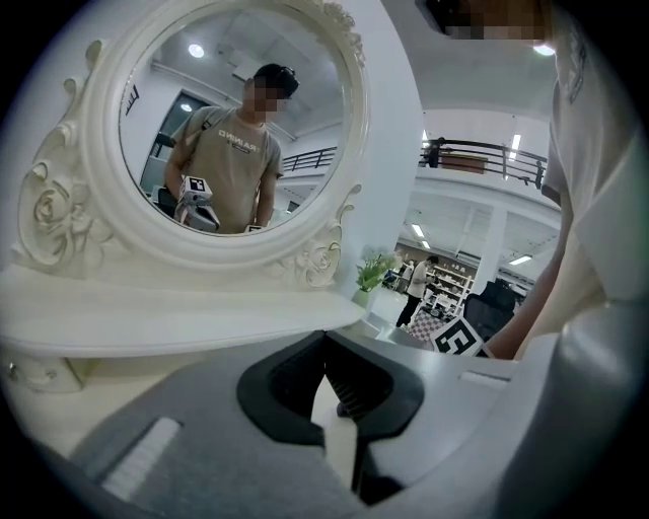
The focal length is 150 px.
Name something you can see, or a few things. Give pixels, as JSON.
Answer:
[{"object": "ornate oval mirror", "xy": [233, 122]}]

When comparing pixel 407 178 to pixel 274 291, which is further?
pixel 407 178

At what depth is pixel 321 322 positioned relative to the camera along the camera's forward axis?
275mm

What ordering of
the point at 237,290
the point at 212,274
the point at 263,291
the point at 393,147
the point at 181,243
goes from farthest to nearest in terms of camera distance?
the point at 393,147 → the point at 263,291 → the point at 237,290 → the point at 212,274 → the point at 181,243

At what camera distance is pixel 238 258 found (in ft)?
0.77

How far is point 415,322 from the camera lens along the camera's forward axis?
2582 millimetres

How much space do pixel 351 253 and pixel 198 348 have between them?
44.7 cm

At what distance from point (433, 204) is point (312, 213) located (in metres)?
3.75

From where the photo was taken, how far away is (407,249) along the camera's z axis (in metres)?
5.09

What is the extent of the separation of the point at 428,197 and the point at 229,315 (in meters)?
3.60

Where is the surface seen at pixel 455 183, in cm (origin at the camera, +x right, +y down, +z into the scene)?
(236.2, -130.7, 207.2)

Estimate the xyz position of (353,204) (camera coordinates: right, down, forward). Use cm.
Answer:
(8.4, -14.8, 41.0)

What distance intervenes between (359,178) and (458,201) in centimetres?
306.6

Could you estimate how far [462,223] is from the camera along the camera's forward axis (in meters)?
3.00

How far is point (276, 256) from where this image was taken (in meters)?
0.29

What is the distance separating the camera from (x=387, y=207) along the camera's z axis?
2.027 feet

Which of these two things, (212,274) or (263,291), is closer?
(212,274)

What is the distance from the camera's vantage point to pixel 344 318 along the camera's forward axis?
0.32m
